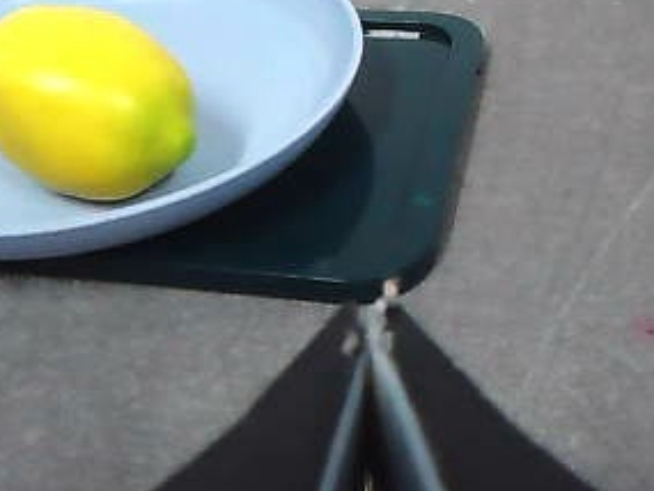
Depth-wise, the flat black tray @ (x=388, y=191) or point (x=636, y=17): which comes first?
the flat black tray @ (x=388, y=191)
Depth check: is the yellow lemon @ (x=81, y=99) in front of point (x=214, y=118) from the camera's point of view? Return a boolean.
true
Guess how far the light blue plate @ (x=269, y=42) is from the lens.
392 millimetres
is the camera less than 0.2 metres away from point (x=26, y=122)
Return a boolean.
false
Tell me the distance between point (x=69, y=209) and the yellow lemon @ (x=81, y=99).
44 millimetres
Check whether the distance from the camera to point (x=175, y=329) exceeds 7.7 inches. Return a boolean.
true
